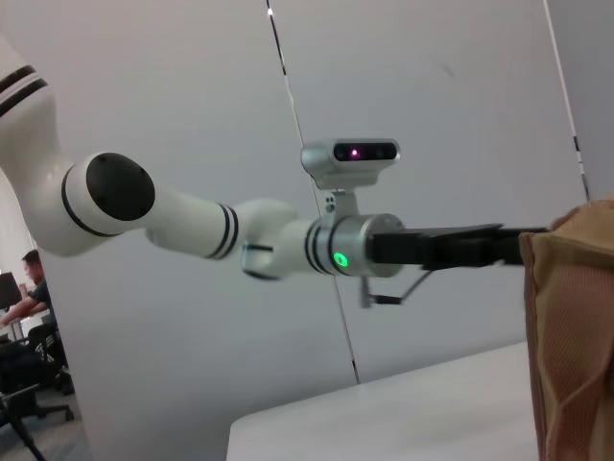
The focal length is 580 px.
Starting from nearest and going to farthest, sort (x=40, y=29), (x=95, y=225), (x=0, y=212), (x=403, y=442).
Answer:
1. (x=95, y=225)
2. (x=403, y=442)
3. (x=40, y=29)
4. (x=0, y=212)

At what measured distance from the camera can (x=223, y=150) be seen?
0.852 metres

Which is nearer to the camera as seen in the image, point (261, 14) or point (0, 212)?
point (261, 14)

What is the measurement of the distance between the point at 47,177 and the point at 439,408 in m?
0.536

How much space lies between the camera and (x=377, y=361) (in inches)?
35.44

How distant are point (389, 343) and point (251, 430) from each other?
24.4 centimetres

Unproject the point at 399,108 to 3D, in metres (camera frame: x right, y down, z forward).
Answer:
(0.130, -0.187, 0.877)

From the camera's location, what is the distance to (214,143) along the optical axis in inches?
33.47

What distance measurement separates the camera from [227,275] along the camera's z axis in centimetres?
87.5

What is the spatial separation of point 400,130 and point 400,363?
359 millimetres

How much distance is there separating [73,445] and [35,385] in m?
1.295

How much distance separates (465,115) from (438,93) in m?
0.053

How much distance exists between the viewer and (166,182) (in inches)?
33.32

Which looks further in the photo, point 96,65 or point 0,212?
point 0,212

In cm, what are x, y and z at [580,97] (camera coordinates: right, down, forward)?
(40.2, -20.2, 88.2)

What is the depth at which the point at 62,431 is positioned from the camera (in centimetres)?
378.5

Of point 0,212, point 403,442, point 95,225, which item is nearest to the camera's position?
point 95,225

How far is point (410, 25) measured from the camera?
2.861 ft

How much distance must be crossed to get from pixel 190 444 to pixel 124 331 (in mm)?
198

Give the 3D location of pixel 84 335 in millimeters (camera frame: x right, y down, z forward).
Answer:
(-338, 153, 866)

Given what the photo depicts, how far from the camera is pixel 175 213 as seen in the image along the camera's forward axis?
519 millimetres

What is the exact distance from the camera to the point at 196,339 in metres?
0.879
